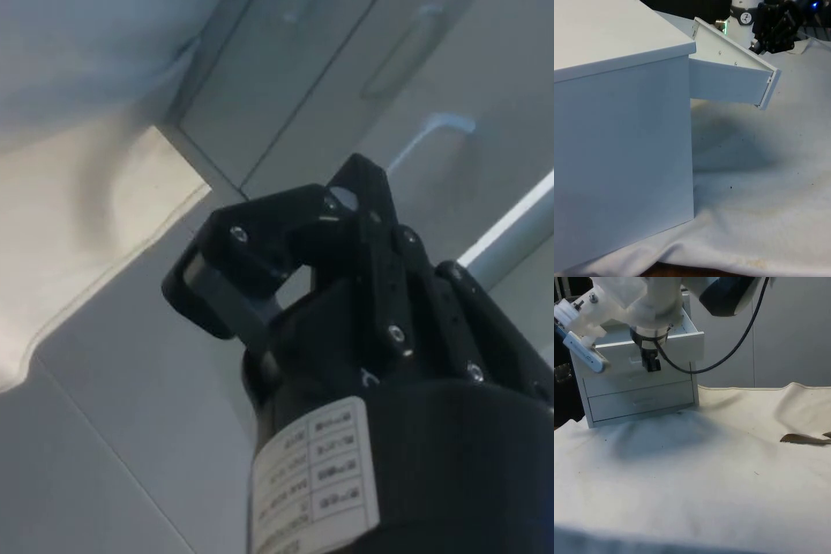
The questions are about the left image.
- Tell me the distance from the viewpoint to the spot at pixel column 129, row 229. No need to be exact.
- ~70cm
